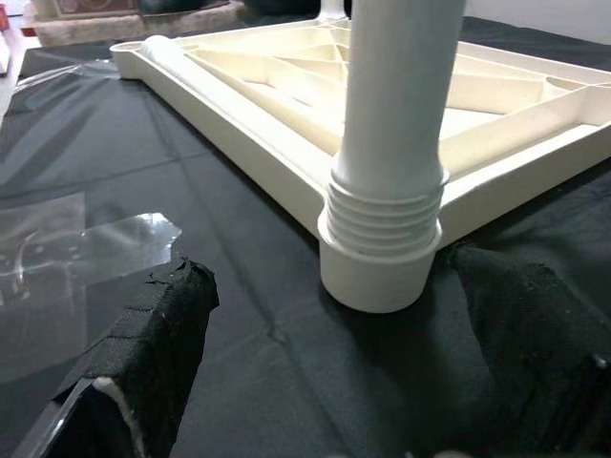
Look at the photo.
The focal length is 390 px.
Query: distance camera the spot at pixel [245, 328]
Reply in plain English.
Result: The depth is 0.17 m.
Query: distance camera the spot at pixel [491, 301]
Reply in plain English.
Result: The depth is 0.09 m.
Query: distance camera the spot at pixel [383, 249]
Reply in plain English.
Result: The depth is 0.15 m.
Query: distance camera the spot at pixel [207, 204]
Reply in plain English.
Result: The depth is 0.25 m.
Query: distance camera the spot at pixel [133, 147]
Reply in plain English.
Result: The depth is 0.33 m.
Query: distance camera the spot at pixel [169, 341]
Reply in plain English.
Result: The depth is 0.07 m.
Query: What's the depth to the spot at pixel [357, 180]? Reply in plain English.
Result: That's 0.14 m.
